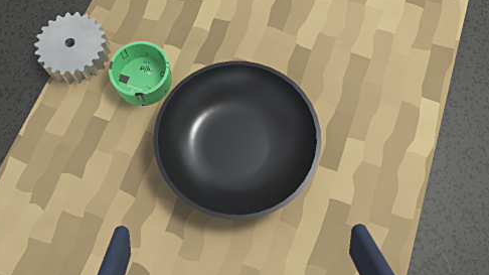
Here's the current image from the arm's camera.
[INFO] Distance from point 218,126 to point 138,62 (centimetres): 8.3
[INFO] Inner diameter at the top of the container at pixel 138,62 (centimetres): 4.0
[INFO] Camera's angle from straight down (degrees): 19
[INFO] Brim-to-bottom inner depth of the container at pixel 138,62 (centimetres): 1.9
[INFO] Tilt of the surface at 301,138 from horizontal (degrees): 45
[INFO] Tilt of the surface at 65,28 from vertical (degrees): 90
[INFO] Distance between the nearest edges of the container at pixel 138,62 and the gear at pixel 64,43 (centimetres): 1.2
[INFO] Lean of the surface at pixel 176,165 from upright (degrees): 45
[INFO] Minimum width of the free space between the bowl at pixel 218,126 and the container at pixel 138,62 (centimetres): 1.1
